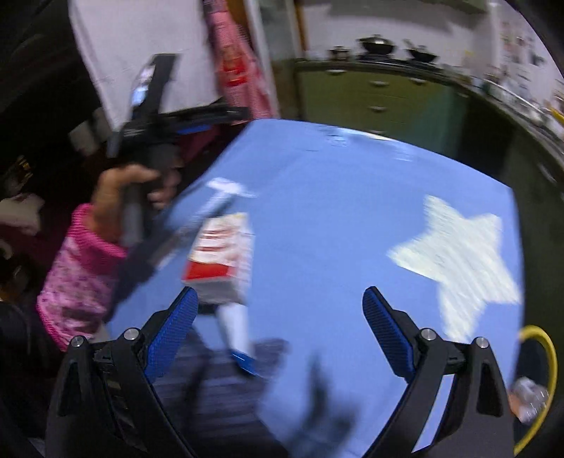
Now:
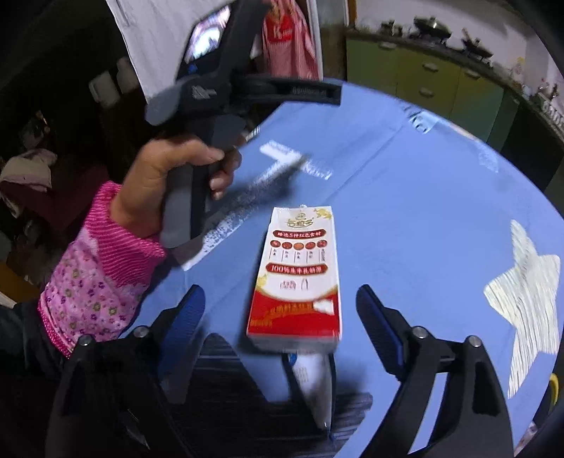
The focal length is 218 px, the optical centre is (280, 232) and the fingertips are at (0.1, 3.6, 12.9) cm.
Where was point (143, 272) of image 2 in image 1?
[110, 265]
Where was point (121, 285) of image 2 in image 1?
[96, 276]
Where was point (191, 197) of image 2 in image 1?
[140, 208]
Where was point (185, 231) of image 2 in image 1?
[137, 233]
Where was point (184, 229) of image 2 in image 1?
[136, 232]
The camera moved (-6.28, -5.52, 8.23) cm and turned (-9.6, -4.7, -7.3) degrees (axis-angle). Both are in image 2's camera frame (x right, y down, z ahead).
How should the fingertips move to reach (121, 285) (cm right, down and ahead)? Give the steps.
In image 1: (96, 276)
Lens distortion: large, but it mostly cancels out here
Corrected for the turn = (96, 276) rotated by (9.6, 4.7, 7.3) degrees = (125, 217)
Parallax in y = 217 - 285 = -68 px
Pixels from centre = 217 - 232 = -15 px
Depth = (focal length * move down - pixels from centre * move ahead) / parallax = (218 * (-5.52) - (-15) * 8.23) / (-68) = (-1203.36 - (-123.45)) / (-68) = -1079.91 / (-68) = 15.9 cm
Right of the camera: about -14.8 cm
Down from the camera: about 5.0 cm
Offset = (right, down, depth) - fingertips = (-14.8, 5.0, 15.9) - (0.1, 3.6, 12.9) = (-14.9, 1.4, 3.0) cm
Is that point where the fingertips would close? no
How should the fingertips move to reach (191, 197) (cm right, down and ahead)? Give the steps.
In image 1: (140, 208)
Lens distortion: too large to triangulate
Estimated depth: about 15.6 cm
Right of the camera: about -6.8 cm
Down from the camera: about -2.7 cm
Offset = (right, down, depth) - fingertips = (-6.8, -2.7, 15.6) - (0.1, 3.6, 12.9) = (-6.9, -6.3, 2.7) cm
Is that point where the fingertips would close? no
